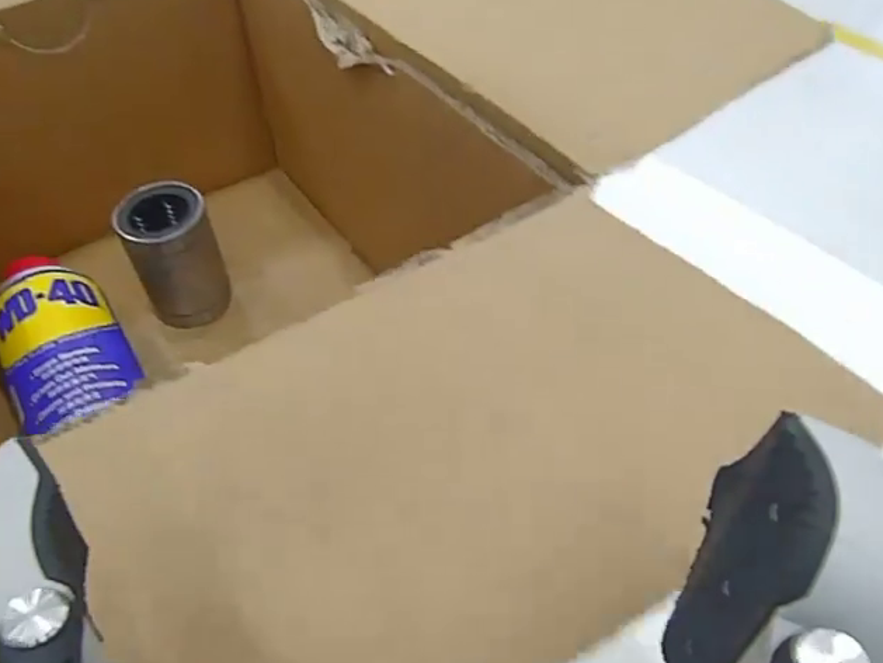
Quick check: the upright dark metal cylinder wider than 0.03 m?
yes
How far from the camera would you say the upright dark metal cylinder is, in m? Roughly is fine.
0.37 m
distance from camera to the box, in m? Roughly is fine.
0.40 m
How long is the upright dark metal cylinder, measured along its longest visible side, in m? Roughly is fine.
0.09 m
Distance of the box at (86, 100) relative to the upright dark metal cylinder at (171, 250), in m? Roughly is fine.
0.13 m
